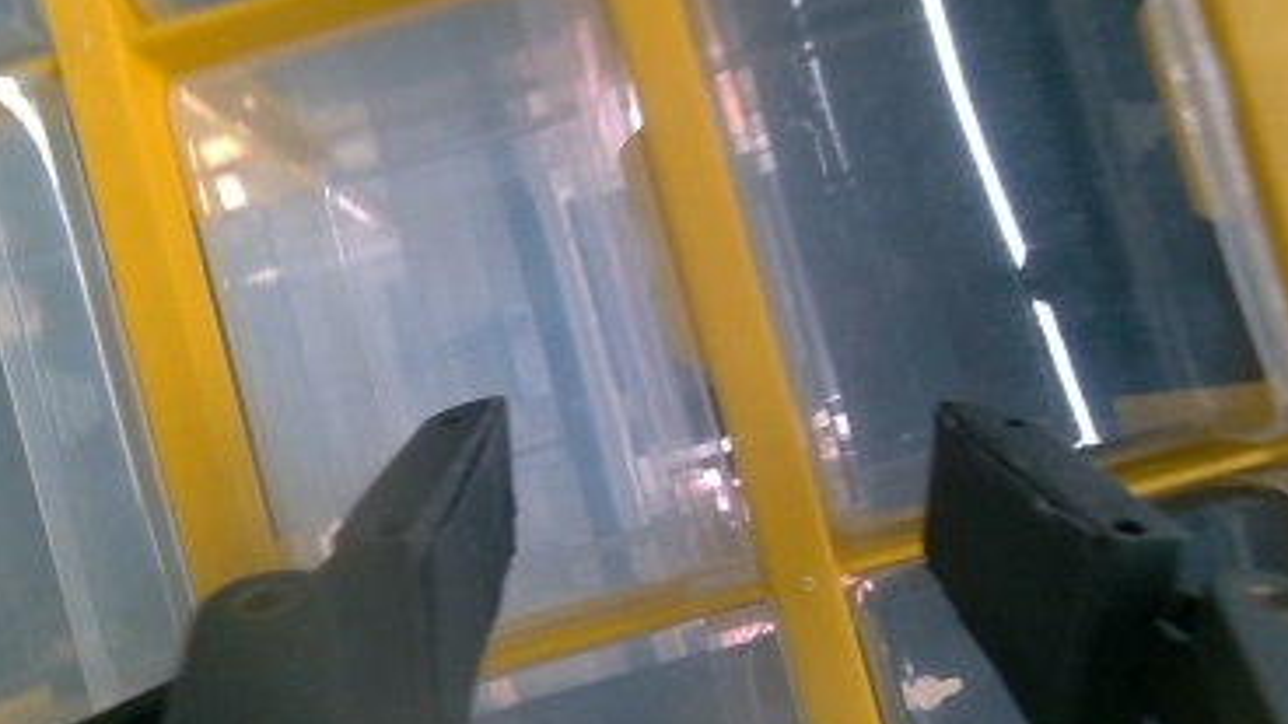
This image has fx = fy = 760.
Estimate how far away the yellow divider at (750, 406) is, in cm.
13.0
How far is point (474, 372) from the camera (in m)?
0.140
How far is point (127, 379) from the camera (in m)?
0.129
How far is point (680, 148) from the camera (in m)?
0.129
